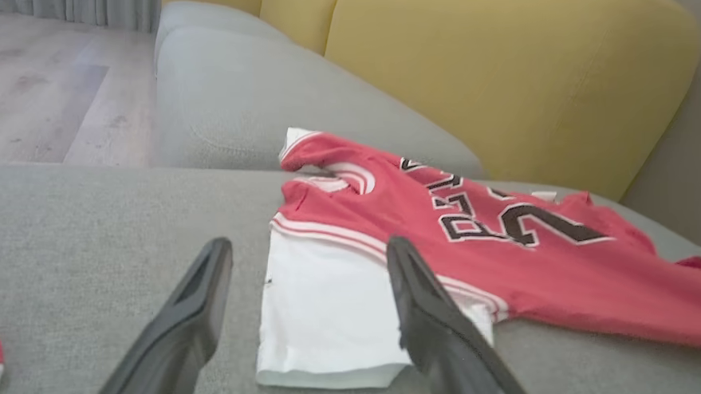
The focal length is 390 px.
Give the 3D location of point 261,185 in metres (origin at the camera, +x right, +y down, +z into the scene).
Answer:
(-0.080, -0.010, 0.347)

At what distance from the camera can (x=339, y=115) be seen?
0.682 meters

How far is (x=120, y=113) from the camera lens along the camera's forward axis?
4.564 feet

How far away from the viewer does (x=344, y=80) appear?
3.375ft

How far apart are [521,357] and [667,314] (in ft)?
0.430

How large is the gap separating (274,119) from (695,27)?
76.0 centimetres

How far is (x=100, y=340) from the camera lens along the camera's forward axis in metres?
0.161

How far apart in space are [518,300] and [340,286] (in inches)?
4.50

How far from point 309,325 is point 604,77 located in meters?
0.703

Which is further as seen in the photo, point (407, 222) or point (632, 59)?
point (632, 59)

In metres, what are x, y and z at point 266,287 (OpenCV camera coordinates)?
(-0.048, 0.052, 0.217)

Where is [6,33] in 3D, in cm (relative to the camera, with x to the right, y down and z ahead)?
(-200.5, -97.3, 206.8)

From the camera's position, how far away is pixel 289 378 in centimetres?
16.9

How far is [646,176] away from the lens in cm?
85.8

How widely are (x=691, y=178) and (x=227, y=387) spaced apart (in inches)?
37.49

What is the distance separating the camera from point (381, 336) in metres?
0.198

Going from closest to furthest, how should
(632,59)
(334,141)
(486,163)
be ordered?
(334,141) < (632,59) < (486,163)

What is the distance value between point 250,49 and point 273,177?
0.844 m

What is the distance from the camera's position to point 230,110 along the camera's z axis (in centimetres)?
60.7

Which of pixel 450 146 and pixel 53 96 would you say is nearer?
pixel 450 146

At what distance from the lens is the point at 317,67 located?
1.102m

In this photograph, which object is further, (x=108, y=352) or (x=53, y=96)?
(x=53, y=96)

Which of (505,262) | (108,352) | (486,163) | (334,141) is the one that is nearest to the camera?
(108,352)
